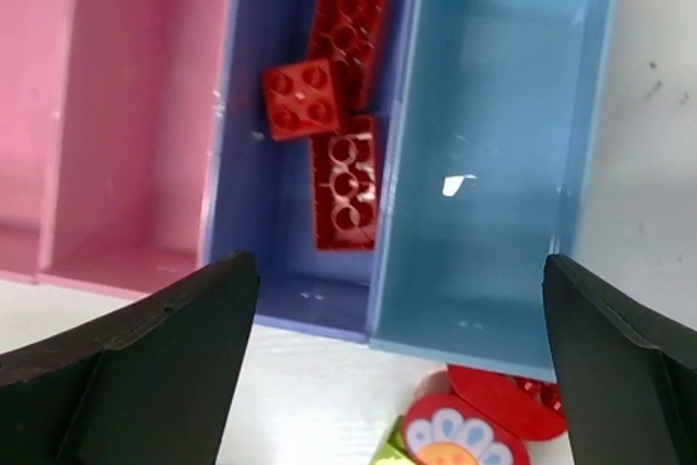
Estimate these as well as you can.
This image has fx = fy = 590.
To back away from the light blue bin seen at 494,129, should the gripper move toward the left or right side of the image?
left
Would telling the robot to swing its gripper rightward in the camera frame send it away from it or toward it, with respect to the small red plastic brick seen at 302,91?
away from it
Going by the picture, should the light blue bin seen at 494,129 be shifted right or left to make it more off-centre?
right
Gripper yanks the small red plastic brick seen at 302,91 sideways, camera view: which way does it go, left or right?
right
